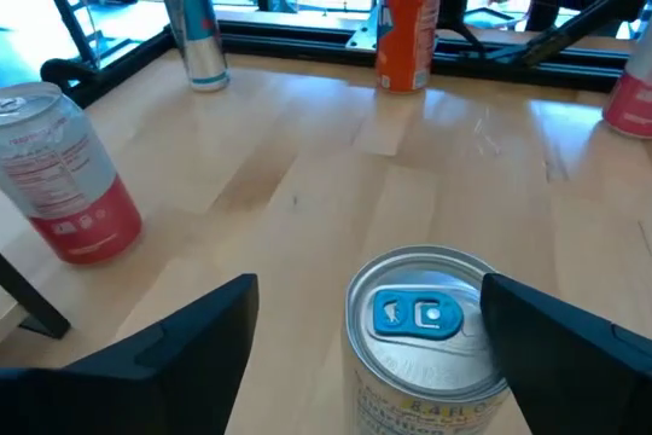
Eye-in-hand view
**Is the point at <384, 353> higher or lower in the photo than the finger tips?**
In the photo, the point at <384, 353> appears lower than the finger tips.

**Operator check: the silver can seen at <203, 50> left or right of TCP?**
left

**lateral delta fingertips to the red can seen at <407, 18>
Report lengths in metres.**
Just about 0.067m right.

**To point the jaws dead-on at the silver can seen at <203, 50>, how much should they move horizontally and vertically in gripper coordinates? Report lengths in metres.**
It's 0.162m left and 0.089m up in the gripper's frame.

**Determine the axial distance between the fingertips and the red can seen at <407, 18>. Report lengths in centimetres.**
Approx. 35.3cm.

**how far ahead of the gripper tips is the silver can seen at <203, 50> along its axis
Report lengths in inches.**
15.8in forward.

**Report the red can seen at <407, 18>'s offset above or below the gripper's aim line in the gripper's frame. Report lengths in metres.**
The up/down move of the end effector in its own frame that lines it up with the red can seen at <407, 18> is 0.116m up.

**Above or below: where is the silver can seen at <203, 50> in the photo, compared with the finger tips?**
The silver can seen at <203, 50> appears above the finger tips in the photo.

